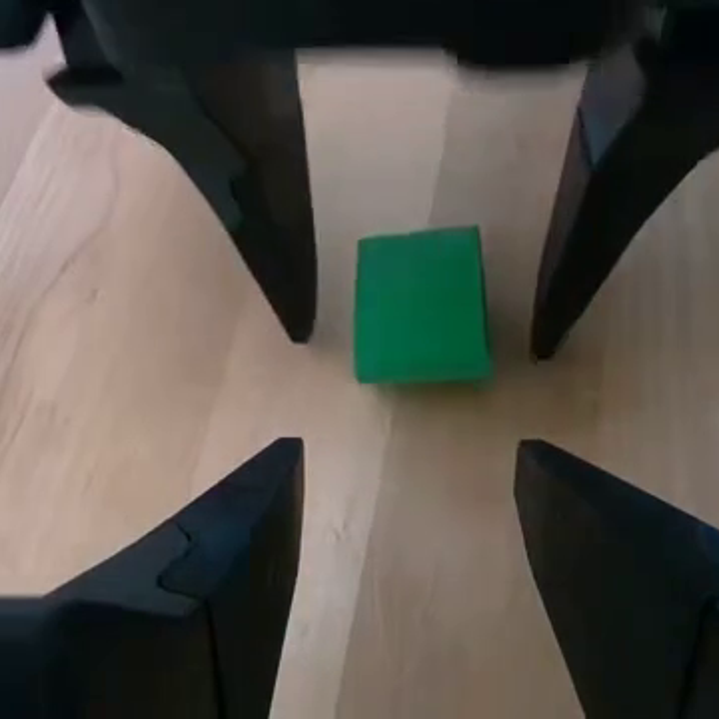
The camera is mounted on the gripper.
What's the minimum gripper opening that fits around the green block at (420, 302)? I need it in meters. 0.029 m
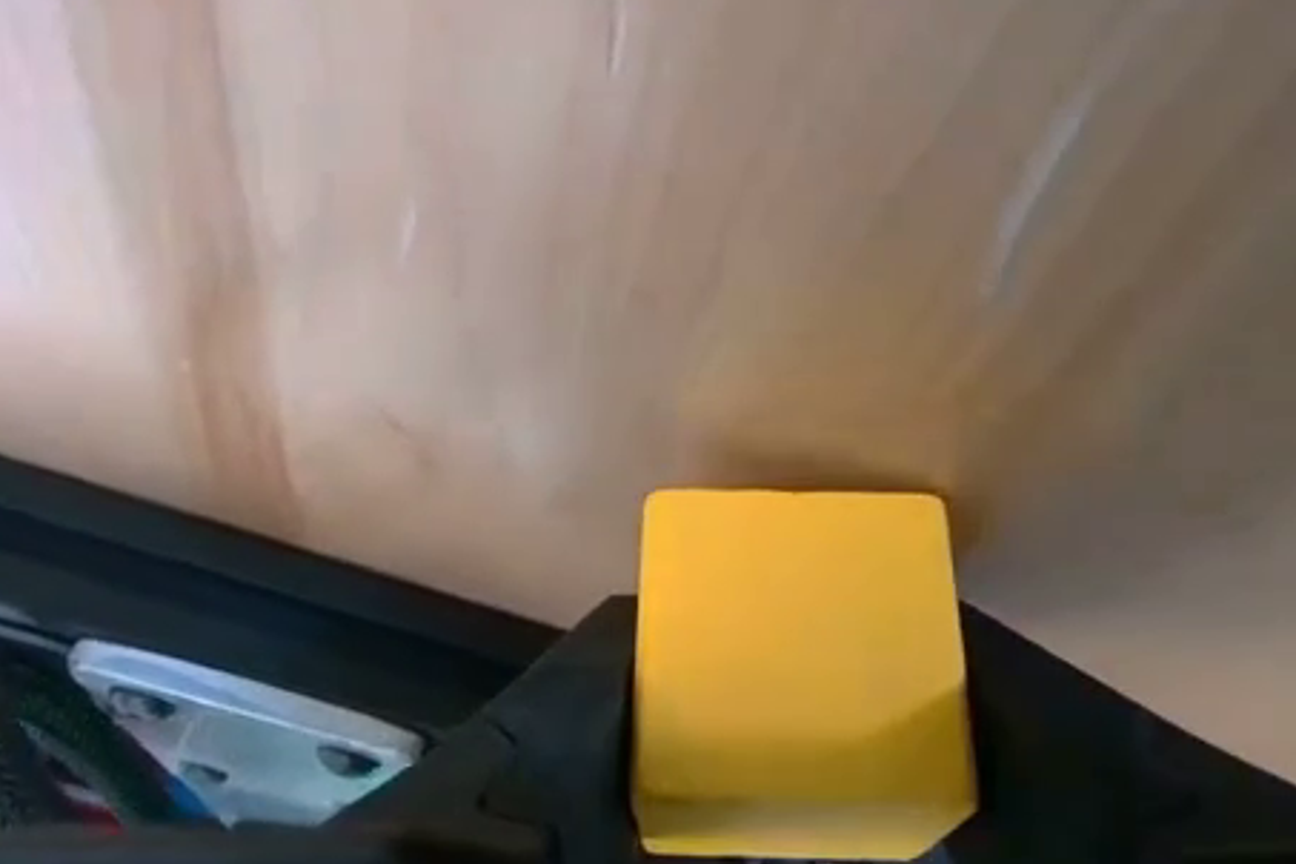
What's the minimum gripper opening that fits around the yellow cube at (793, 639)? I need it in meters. 0.030 m
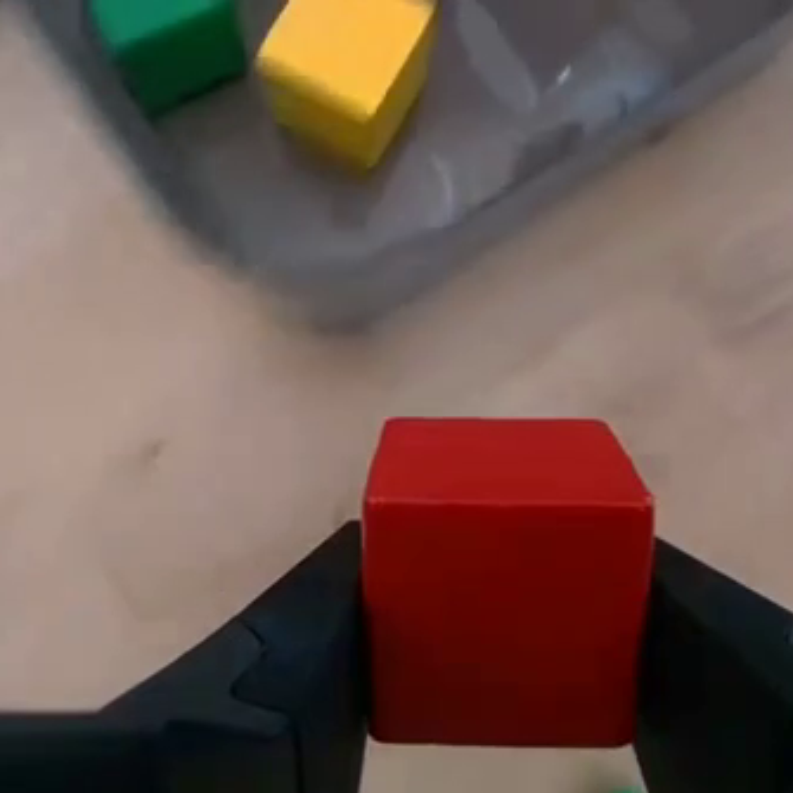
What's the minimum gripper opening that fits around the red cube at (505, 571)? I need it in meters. 0.029 m
